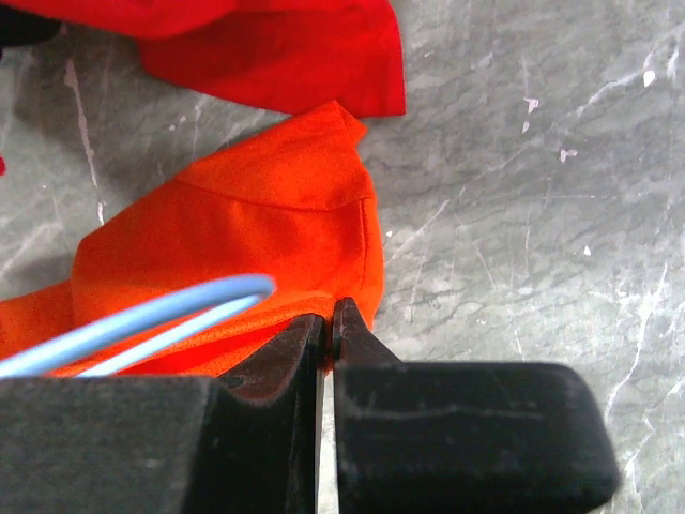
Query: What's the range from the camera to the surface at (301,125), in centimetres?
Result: 29.6 centimetres
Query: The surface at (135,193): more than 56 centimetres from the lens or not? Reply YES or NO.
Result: NO
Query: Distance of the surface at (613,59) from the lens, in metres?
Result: 0.281 metres
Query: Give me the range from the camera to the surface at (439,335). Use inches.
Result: 11.6 inches
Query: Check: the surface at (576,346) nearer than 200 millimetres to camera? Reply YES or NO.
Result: NO
